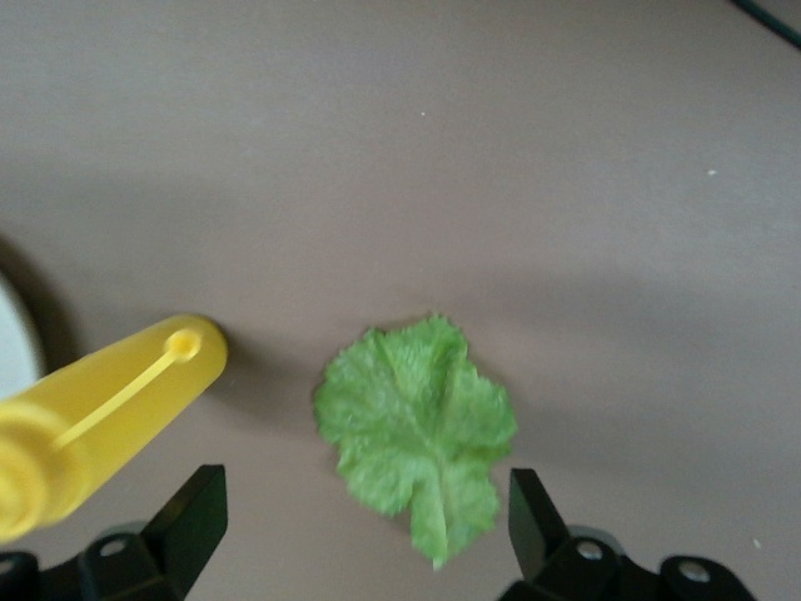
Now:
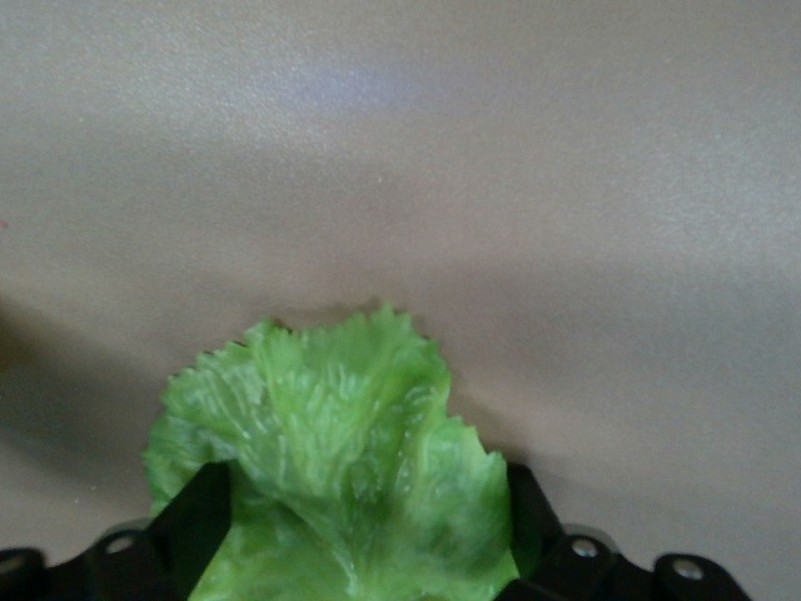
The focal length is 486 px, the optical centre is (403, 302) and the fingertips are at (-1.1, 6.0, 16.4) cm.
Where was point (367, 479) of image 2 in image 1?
[431, 391]
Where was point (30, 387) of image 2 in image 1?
[249, 376]
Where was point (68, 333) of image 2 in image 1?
[270, 349]
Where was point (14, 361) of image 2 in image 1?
[242, 364]
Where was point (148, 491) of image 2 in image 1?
[315, 422]
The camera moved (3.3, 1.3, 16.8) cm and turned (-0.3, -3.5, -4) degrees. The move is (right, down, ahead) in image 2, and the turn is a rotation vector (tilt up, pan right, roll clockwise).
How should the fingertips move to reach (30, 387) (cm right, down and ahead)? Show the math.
In image 1: (249, 376)
Lens distortion: small
Corrected for the turn = (249, 376) rotated by (0.3, 3.5, 4) degrees = (277, 362)
Shift in x = 277 - 30 = 247 px
Pixels from centre = 277 - 403 = -126 px
Depth = (focal length * move right - pixels from centre * move ahead) / shift = (486 * 3.3 - (-126) * 16.8) / 247 = (1603.8 - (-2116.8)) / 247 = 3720.6 / 247 = 15.1 cm
Right of the camera = (x - centre x) * depth / focal length = (30 - 403) * 15.1 / 486 = -11.6 cm
Down from the camera = (y - centre y) * depth / focal length = (387 - 302) * 15.1 / 486 = 2.6 cm
Offset = (right, down, depth) - fingertips = (-11.6, 2.6, 15.1) - (-1.1, 6.0, 16.4) = (-10.5, -3.4, -1.3) cm
Between the fingers? no
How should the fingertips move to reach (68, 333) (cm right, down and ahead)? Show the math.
In image 1: (270, 349)
Lens distortion: small
Corrected for the turn = (270, 349) rotated by (0.3, 3.5, 4) degrees = (299, 338)
Shift in x = 299 - 68 = 231 px
Pixels from centre = 299 - 403 = -104 px
Depth = (focal length * move right - pixels from centre * move ahead) / shift = (486 * 3.3 - (-104) * 16.8) / 231 = (1603.8 - (-1747.2)) / 231 = 3351 / 231 = 14.5 cm
Right of the camera = (x - centre x) * depth / focal length = (68 - 403) * 14.5 / 486 = -10.0 cm
Down from the camera = (y - centre y) * depth / focal length = (333 - 302) * 14.5 / 486 = 0.9 cm
Offset = (right, down, depth) - fingertips = (-10.0, 0.9, 14.5) - (-1.1, 6.0, 16.4) = (-8.9, -5.1, -1.9) cm
Between the fingers? no
